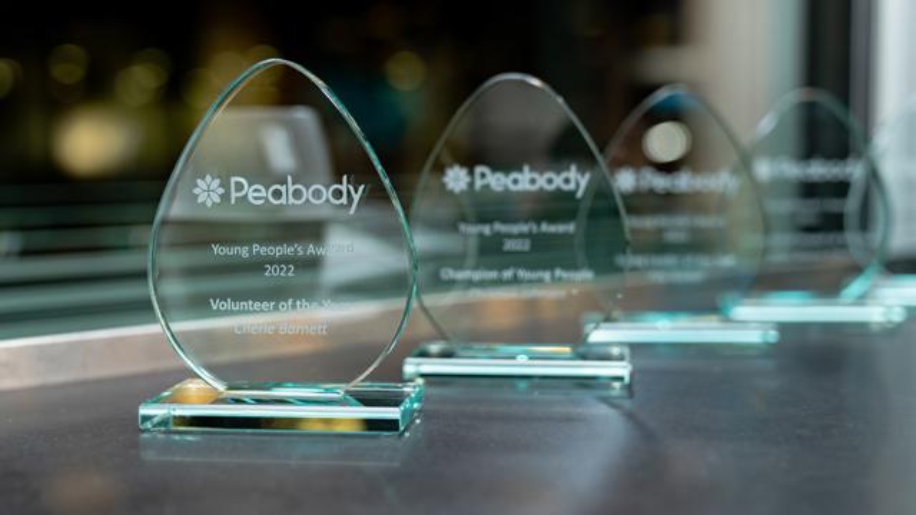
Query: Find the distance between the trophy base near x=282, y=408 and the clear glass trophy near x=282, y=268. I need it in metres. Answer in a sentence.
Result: The straight-line distance between the trophy base near x=282, y=408 and the clear glass trophy near x=282, y=268 is 0.062 metres.
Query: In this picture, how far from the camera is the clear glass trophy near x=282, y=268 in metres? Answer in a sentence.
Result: The depth of the clear glass trophy near x=282, y=268 is 0.732 metres.
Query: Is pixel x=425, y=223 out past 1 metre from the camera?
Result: No
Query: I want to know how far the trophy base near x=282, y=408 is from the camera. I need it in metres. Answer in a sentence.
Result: The range from the camera to the trophy base near x=282, y=408 is 0.708 metres.
